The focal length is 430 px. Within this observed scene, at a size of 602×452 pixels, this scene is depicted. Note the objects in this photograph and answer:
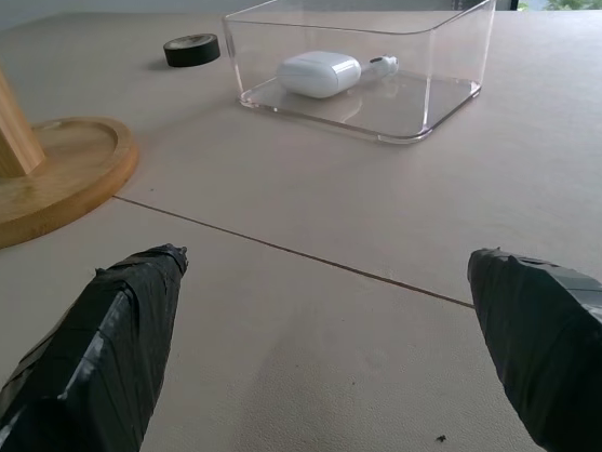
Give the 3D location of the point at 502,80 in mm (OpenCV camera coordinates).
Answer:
(140, -102, 303)

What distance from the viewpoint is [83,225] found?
0.704 feet

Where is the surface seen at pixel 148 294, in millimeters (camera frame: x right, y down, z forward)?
(-28, 13, 77)

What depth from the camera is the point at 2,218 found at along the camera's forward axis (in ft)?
0.66

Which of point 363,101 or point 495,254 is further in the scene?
point 363,101

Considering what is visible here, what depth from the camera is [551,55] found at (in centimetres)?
33.6

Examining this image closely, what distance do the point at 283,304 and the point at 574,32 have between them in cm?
38.1

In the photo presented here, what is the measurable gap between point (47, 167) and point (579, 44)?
15.94 inches

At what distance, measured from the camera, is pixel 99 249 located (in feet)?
0.65

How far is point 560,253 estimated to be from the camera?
0.537 feet

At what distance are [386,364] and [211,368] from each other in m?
0.06

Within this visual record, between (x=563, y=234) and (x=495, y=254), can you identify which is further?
(x=563, y=234)

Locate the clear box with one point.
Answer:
[368, 60]

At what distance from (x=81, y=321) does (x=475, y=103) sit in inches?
10.82

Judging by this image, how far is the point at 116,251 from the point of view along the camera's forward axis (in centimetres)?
19.6

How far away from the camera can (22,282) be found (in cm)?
18.3

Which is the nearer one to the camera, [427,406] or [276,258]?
[427,406]

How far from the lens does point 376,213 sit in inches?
7.70
